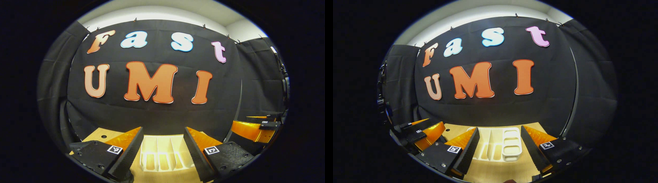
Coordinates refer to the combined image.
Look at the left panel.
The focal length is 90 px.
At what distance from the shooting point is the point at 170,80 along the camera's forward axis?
62.3 centimetres

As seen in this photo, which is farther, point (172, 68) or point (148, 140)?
point (172, 68)

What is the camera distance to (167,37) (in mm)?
598

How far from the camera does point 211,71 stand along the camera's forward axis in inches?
25.86

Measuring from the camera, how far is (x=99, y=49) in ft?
1.762

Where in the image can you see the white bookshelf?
[163,156]

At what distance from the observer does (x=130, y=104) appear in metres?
0.620

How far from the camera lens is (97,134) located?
541 mm

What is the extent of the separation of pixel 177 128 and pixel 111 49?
979 mm

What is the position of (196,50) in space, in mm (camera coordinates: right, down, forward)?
(289, -402, 614)

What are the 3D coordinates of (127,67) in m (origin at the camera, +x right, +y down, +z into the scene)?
(-0.261, -0.206, 0.575)

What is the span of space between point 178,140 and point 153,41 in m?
0.855

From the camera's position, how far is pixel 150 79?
0.603 metres

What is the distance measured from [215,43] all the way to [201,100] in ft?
2.218

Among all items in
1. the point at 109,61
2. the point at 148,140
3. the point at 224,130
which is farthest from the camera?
the point at 224,130

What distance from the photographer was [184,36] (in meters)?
0.601

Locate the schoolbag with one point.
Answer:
(125, 180)

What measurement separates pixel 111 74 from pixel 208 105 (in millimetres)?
893
